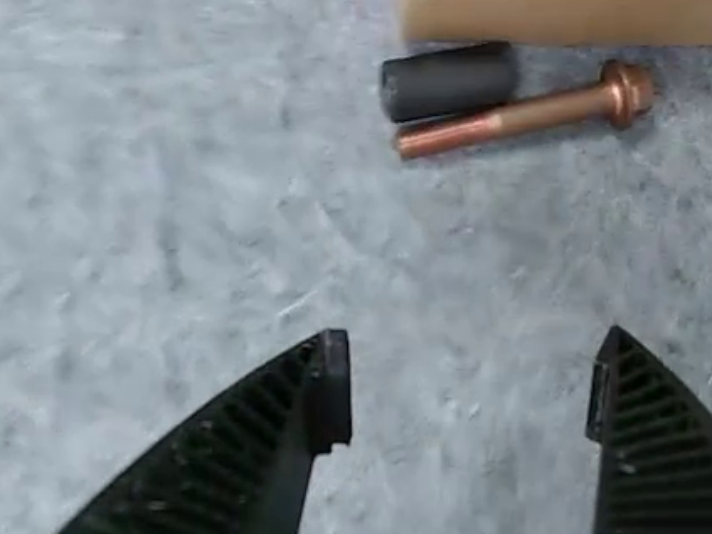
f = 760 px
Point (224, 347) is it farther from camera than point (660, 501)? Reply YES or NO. YES.
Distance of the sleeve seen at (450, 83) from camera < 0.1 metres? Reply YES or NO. NO.
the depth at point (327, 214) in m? 0.226 metres.
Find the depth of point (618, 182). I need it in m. 0.227 metres.
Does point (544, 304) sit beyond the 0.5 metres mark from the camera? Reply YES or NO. NO.
